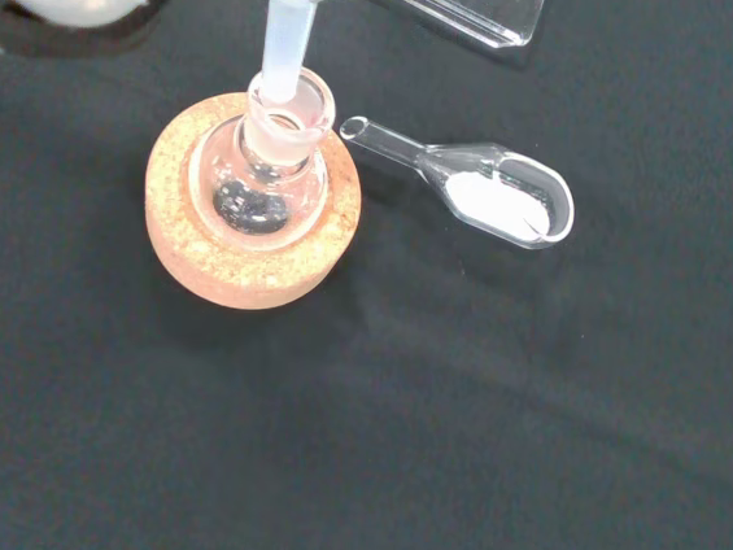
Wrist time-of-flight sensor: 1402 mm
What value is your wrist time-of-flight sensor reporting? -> My wrist time-of-flight sensor is reporting 1402 mm.
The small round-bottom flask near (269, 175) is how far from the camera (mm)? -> 261 mm.
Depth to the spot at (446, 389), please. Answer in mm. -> 320 mm.
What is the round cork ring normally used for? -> Holding a round-bottomed flask upright.
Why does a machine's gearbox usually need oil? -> Oil reduces friction and wear between the gears and helps carry away heat.
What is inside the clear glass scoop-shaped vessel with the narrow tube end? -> There is a white substance in the clear glass vessel.
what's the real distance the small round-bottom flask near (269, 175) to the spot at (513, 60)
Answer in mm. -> 173 mm.
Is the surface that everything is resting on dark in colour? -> Yes, the surface is dark.
